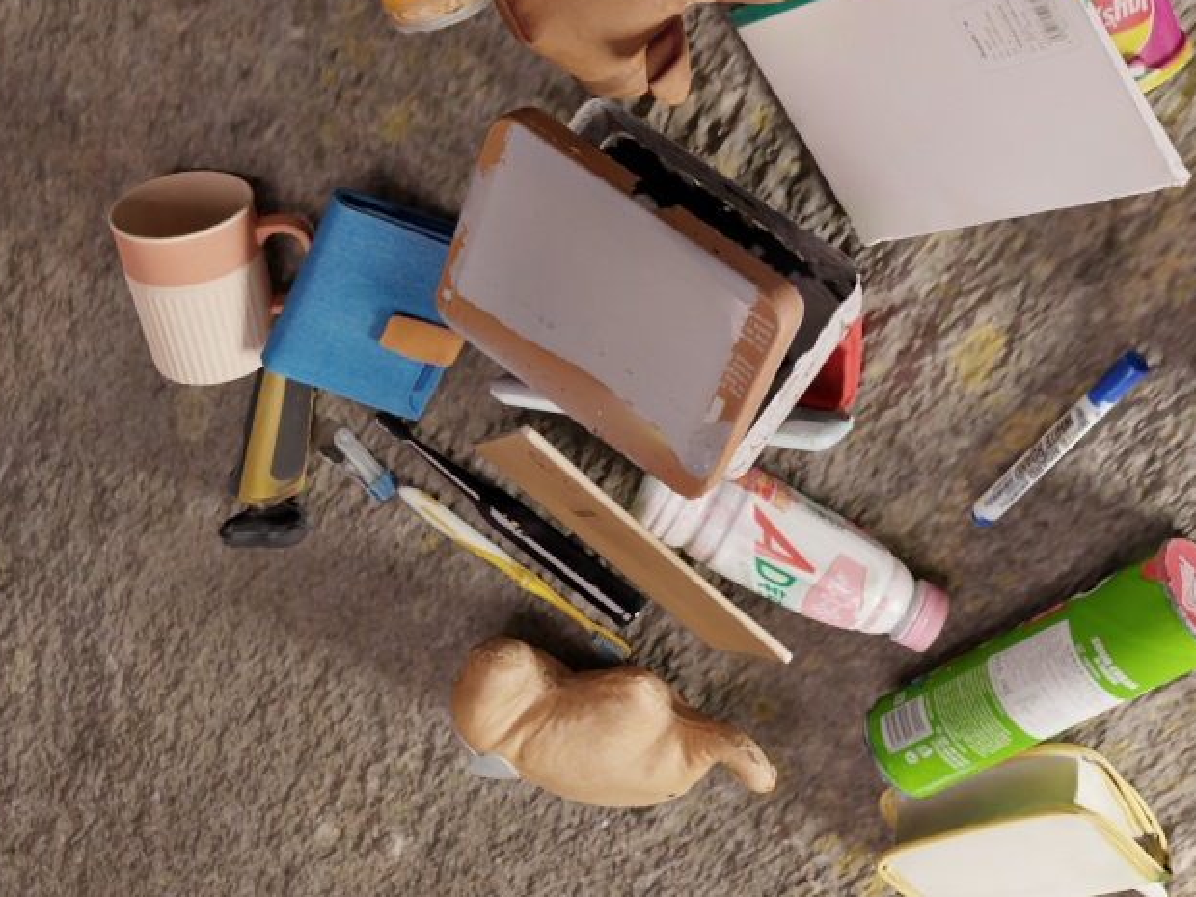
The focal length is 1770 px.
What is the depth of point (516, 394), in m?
0.95
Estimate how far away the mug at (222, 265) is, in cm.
107.4
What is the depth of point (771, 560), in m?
1.03
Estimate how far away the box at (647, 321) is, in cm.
87.7
